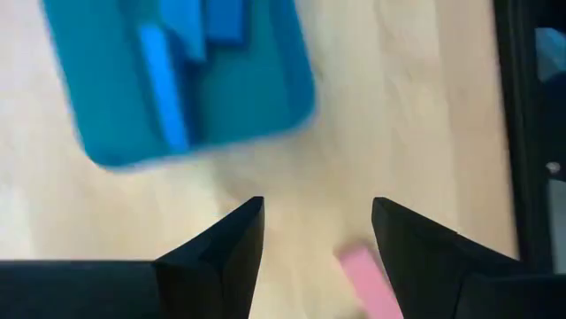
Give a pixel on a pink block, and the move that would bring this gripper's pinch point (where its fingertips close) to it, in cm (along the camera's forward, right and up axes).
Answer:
(370, 283), offset (11.7, 5.7, -7.7)

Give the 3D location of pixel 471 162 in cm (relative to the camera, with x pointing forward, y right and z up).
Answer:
(23.1, 15.2, 0.0)

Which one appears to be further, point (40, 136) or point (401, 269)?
point (40, 136)

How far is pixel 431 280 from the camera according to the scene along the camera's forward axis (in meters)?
0.067

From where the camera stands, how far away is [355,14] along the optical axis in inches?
8.56

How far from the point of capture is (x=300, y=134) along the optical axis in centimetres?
22.1

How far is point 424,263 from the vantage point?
7.0 centimetres

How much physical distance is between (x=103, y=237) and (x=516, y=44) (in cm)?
35.2

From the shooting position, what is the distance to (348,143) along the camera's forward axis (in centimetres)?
22.4

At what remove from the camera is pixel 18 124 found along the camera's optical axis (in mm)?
209

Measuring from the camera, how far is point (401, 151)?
0.744 ft

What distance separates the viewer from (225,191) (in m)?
0.220

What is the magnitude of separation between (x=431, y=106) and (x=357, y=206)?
0.321 feet

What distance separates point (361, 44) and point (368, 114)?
5.4 centimetres

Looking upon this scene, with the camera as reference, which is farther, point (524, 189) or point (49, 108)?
point (524, 189)

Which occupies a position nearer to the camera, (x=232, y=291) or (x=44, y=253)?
(x=232, y=291)

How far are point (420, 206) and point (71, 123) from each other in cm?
27.7

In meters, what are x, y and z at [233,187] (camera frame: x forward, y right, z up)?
(0.220, -0.040, -0.019)
